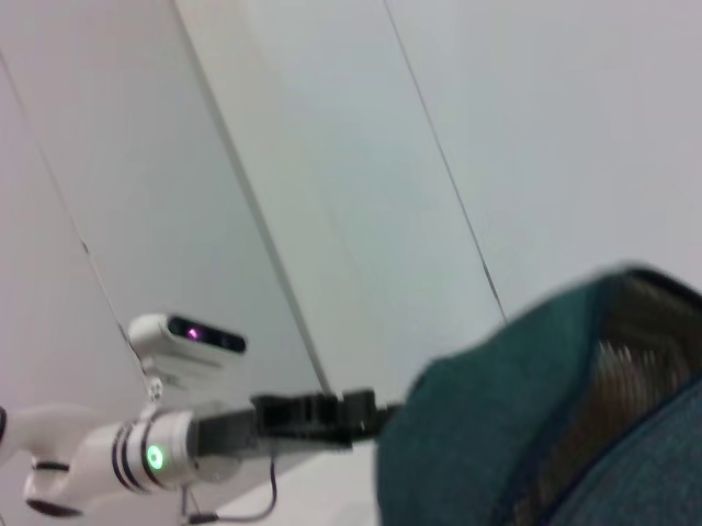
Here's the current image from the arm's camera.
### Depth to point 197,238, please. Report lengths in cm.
143.2

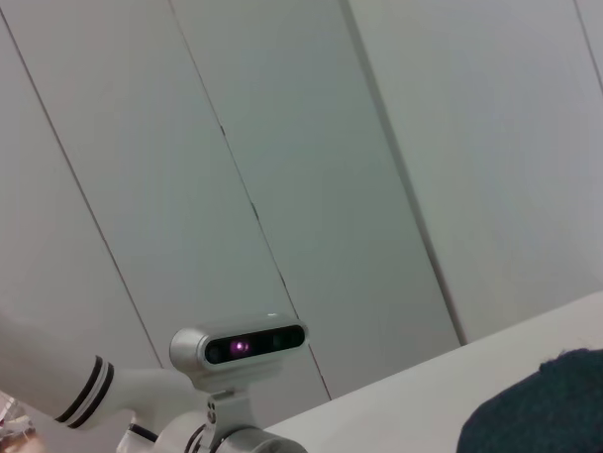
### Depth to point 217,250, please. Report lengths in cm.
143.4

